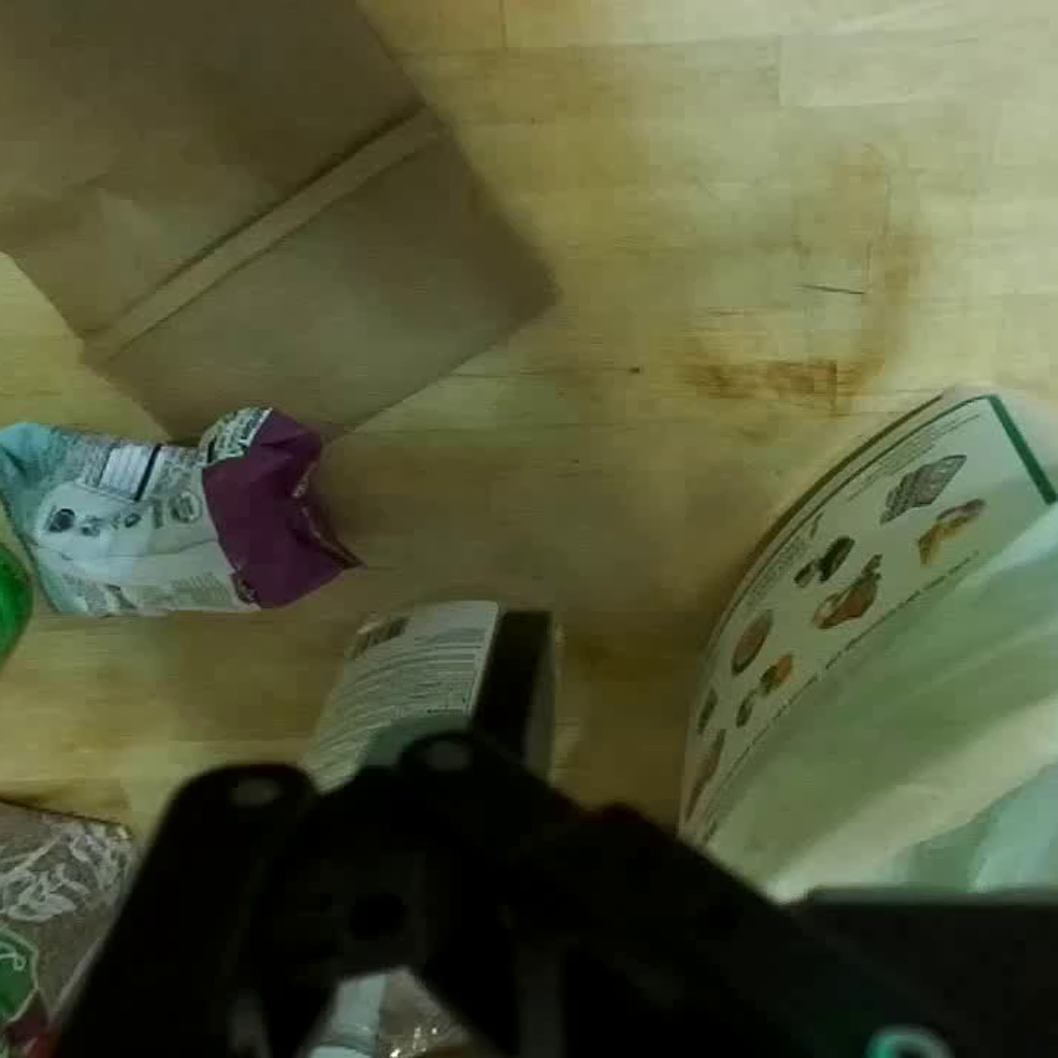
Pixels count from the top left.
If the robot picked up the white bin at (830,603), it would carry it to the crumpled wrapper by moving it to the left in the frame.
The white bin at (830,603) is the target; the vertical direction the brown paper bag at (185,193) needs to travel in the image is down.
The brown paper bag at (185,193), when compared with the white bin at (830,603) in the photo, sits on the left.
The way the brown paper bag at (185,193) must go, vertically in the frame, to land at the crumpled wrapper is down.
